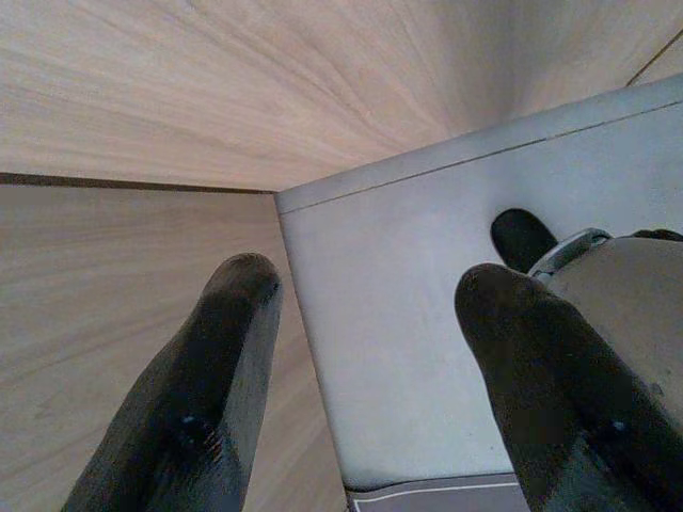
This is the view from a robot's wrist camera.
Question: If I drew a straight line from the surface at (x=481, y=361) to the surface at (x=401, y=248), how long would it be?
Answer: About 58.6 centimeters

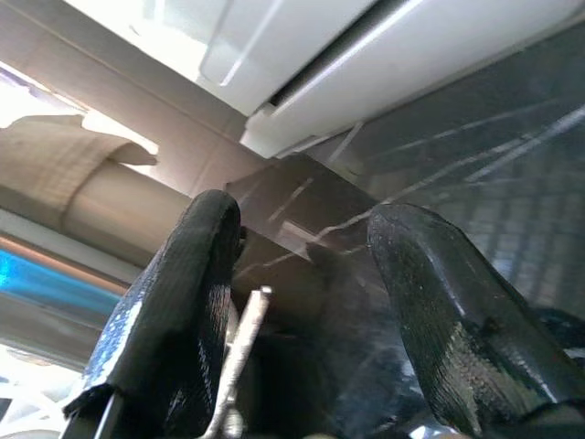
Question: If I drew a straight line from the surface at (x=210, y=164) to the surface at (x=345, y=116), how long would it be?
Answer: About 31.9 centimeters

